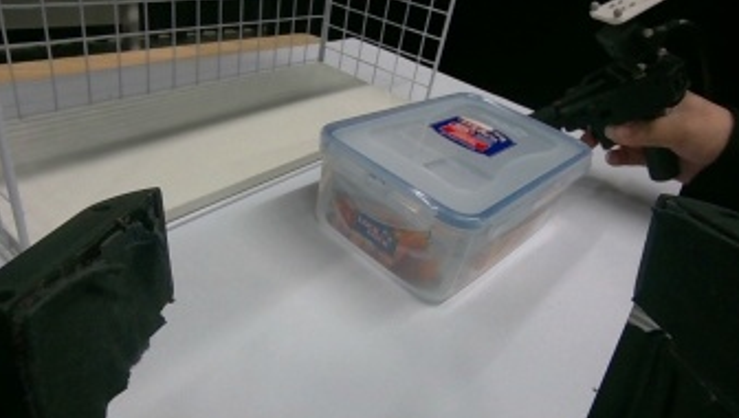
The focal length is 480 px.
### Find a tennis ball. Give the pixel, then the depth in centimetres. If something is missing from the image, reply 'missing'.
missing

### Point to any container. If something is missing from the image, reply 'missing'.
(449,185)

